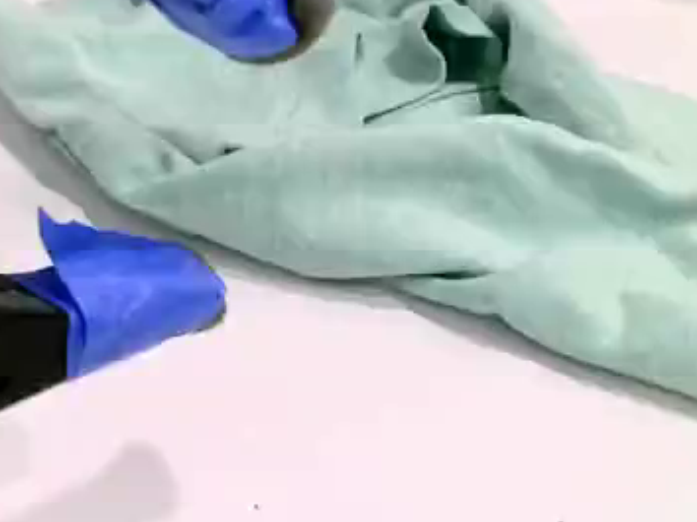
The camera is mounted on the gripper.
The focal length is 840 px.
need distance point [367, 184] to the shirt seen at [571, 176]
Use mm. Leave out the unit.
52
Point [156, 434] is less than 74 millimetres from camera, true? Write 1 for yes and 0 for no.
0
How far is point [355, 164] away from point [568, 312]? Use mm. Leave out the unit.
63
